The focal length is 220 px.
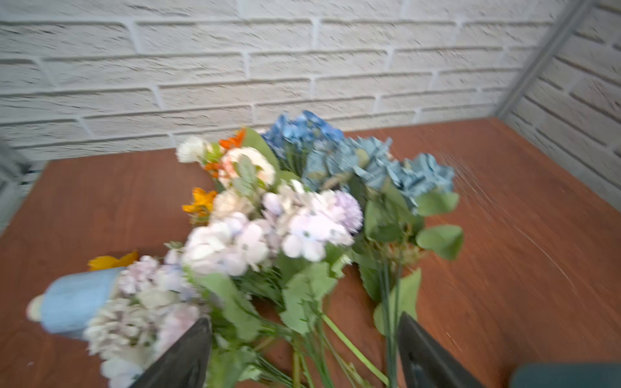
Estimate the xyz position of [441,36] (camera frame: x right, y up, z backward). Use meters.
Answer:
(0.297, 0.339, -0.472)

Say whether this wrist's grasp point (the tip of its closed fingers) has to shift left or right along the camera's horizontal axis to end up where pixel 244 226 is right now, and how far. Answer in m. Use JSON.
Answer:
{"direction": "left", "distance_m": 0.054}

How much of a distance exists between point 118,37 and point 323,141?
36.6cm

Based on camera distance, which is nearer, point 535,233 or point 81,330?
point 81,330

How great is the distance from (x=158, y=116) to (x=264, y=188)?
309 millimetres

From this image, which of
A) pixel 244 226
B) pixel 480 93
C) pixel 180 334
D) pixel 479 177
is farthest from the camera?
pixel 480 93

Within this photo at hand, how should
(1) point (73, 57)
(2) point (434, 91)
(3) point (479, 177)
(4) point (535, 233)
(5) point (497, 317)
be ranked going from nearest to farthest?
(5) point (497, 317), (1) point (73, 57), (4) point (535, 233), (3) point (479, 177), (2) point (434, 91)

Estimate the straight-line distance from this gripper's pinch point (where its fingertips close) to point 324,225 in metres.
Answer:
0.098

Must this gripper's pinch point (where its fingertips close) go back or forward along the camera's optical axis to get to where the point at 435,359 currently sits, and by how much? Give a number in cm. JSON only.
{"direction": "back", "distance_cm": 2.6}

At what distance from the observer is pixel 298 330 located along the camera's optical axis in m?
0.216

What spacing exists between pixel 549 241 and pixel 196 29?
71.2 centimetres

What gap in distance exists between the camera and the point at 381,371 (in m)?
0.261

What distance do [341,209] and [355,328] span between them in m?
0.170

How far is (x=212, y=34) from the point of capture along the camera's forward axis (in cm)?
37.5

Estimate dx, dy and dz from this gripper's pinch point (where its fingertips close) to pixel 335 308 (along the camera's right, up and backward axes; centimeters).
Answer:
(4.3, -8.6, -20.6)

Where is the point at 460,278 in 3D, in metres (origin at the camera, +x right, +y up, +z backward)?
(0.244, -0.111, -0.340)

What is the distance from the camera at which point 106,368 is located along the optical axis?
18.7cm

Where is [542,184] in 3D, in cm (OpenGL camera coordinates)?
(53.1, 3.8, -48.4)

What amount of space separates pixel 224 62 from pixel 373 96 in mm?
346

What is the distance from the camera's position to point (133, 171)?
1.396ft

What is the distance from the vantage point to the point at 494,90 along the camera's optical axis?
2.020 feet

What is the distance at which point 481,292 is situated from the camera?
330 mm

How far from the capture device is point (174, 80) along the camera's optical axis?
1.344ft

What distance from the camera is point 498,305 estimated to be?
32.0 cm

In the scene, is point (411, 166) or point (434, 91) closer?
point (411, 166)

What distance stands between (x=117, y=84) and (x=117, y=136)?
0.109 meters

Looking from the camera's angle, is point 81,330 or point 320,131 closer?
point 81,330
